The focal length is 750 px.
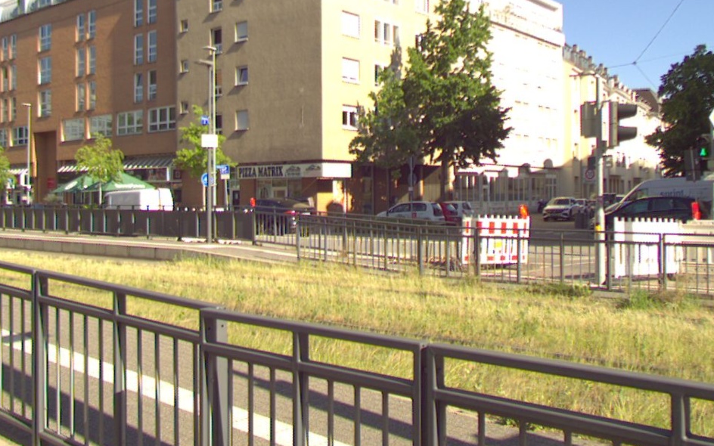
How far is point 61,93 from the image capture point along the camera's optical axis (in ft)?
198

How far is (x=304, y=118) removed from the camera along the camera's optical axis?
43.3 m

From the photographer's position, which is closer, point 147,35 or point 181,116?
point 181,116

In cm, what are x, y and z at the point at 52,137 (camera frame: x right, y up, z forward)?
(-2654, 720, 6354)

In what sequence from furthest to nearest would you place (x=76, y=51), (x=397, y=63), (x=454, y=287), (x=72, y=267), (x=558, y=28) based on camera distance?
1. (x=558, y=28)
2. (x=76, y=51)
3. (x=397, y=63)
4. (x=72, y=267)
5. (x=454, y=287)

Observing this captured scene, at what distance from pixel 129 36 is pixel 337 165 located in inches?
798

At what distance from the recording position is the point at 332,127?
142ft

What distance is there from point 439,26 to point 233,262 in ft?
110

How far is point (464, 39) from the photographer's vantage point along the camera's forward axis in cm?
4446

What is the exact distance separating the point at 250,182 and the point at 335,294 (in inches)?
1457

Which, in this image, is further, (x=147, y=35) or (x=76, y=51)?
(x=76, y=51)

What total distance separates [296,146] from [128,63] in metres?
18.6

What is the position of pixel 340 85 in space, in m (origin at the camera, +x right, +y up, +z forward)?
(-0.99, 7.88, 43.95)

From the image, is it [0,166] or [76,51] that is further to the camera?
[76,51]

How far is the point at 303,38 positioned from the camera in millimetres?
43139

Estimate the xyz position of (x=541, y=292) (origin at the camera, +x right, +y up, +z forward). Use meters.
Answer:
(2.77, -1.02, 11.75)

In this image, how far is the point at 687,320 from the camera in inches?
353

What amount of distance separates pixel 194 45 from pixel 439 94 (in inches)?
686

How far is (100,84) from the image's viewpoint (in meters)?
56.8

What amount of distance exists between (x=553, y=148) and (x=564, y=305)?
62551 mm

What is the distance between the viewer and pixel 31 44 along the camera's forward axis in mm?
63041

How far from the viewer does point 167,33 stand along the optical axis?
5173cm

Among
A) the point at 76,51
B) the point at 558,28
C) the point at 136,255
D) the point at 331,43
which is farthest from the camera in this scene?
the point at 558,28
